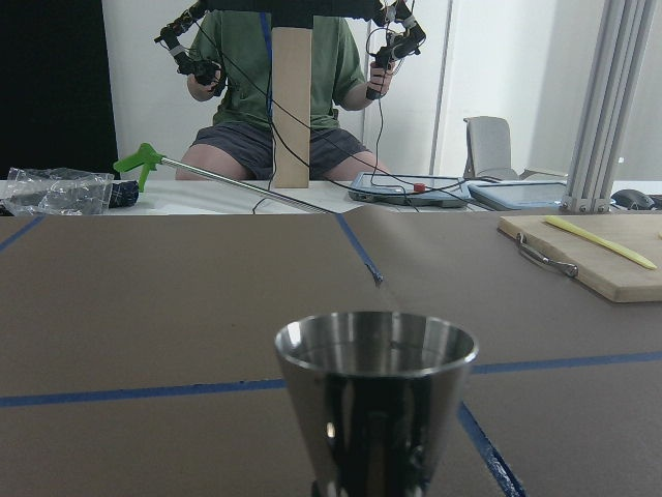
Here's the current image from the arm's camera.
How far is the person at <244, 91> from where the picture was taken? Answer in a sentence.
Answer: The camera is 1589 mm from the person at <244, 91>.
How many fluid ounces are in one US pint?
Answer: There are 16 US fluid ounces in one US pint.
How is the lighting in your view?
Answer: Bright and fairly even.
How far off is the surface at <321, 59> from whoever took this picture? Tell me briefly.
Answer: Maybe 1623 mm.
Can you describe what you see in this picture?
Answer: A shiny metal cup stands close to me on a brown surface marked with blue tape, with a wooden board to the right and a person in a green shirt holding black robotic controllers in the background.
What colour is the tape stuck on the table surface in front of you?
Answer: The tape is blue.
